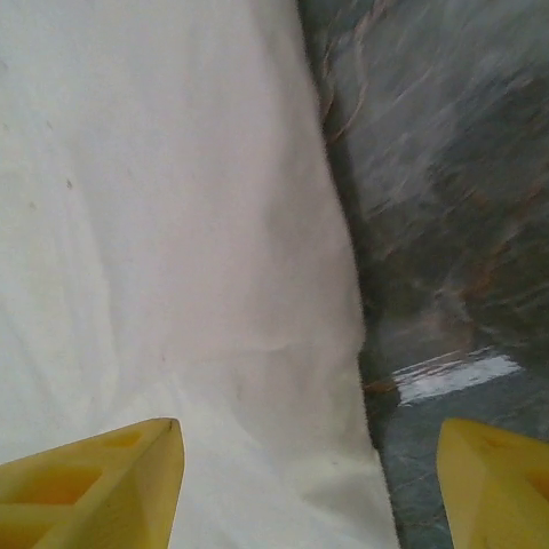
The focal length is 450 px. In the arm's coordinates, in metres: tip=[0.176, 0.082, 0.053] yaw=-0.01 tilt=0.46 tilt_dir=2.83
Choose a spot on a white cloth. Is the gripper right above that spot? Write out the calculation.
White cloth: pixel (145, 256)
Spot straight below the gripper: (372, 350)
Error right in the image ≈ -0.081 m
Error up in the image ≈ 0.019 m
Image right, in the arm's axes = (cos(yaw), sin(yaw)) = (cos(-0.01), sin(-0.01)) = (1.000, -0.010)
Image up, in the arm's axes = (-sin(yaw), cos(yaw)) = (0.010, 1.000)
Move = error right × image right + error up × image up = -0.081 × (1.000, -0.010) + 0.019 × (0.010, 1.000) = (-0.081, 0.020) m
Goal = tip + move = (0.176, 0.082) + (-0.081, 0.020) = (0.095, 0.102) m
Distance to move = √((-0.081)² + 0.020²) = 0.083 m
Lined up (within 0.02 m)? 0.083 ≥ 0.02, so no
